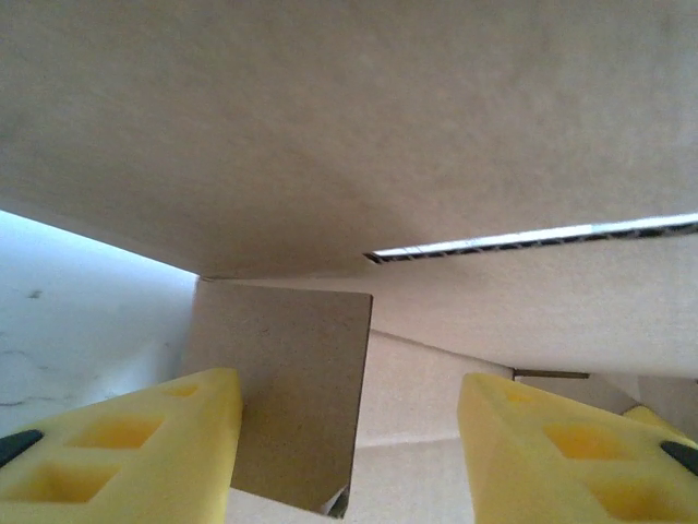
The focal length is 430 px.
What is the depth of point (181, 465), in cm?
6.4
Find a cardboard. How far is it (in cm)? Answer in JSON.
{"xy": [295, 344], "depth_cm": 9.7}
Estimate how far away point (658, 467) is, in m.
0.058
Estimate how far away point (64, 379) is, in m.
0.090
